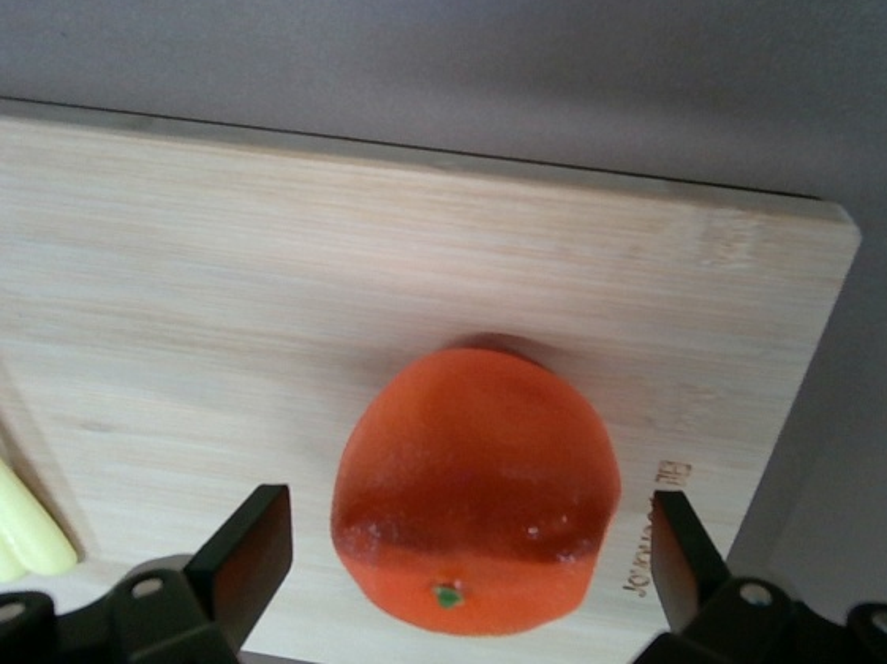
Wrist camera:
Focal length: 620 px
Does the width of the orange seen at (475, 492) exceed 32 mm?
yes
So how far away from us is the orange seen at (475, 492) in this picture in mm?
134 mm
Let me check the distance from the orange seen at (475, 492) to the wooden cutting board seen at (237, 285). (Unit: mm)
93 mm
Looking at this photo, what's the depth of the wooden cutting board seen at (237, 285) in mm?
174 mm
